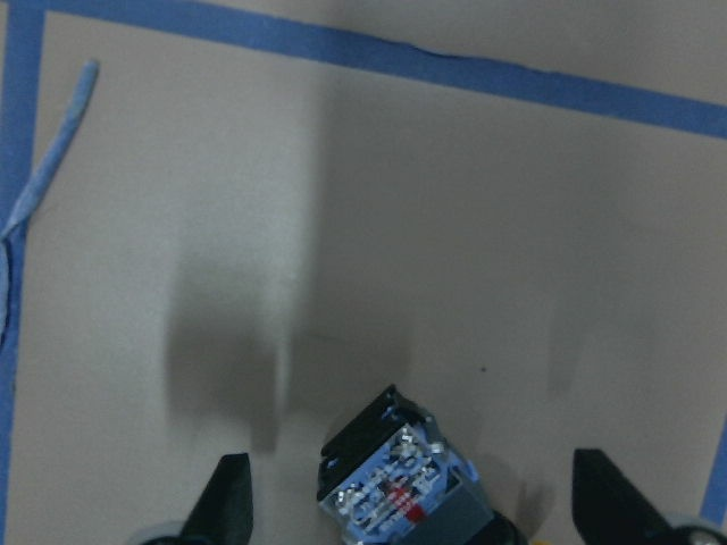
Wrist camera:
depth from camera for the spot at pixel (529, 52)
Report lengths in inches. 5.9 in
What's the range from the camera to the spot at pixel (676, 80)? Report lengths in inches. 6.1 in
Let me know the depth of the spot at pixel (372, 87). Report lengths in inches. 5.8 in
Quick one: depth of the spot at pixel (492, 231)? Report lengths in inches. 6.1 in
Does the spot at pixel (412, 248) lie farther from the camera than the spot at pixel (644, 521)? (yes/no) Yes
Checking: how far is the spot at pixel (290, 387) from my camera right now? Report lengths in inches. 6.4 in
